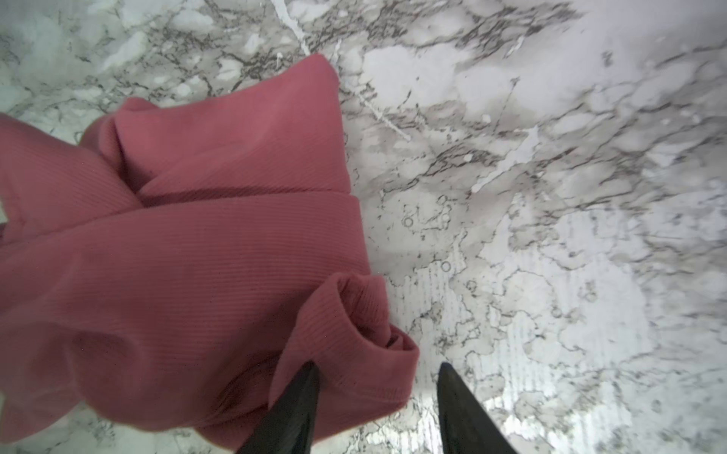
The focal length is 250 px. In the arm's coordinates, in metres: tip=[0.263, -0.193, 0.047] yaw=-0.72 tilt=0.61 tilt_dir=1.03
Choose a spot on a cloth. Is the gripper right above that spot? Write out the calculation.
Cloth: at (197, 256)
Going straight down, the gripper lands at: (382, 343)
Error right in the picture ≈ -0.062 m
Error up in the picture ≈ 0.043 m
Picture right, in the arm's axes = (cos(yaw), sin(yaw)) = (cos(-0.72), sin(-0.72)) = (0.752, -0.659)
Picture up, in the arm's axes = (-sin(yaw), cos(yaw)) = (0.659, 0.752)
Move = error right × picture right + error up × picture up = -0.062 × (0.752, -0.659) + 0.043 × (0.659, 0.752) = (-0.018, 0.073) m
Target = tip + move = (0.263, -0.193) + (-0.018, 0.073) = (0.245, -0.120) m
Length of the move = √((-0.018)² + 0.073²) = 0.075 m
Lined up (within 0.02 m)? 0.075 ≥ 0.02, so no
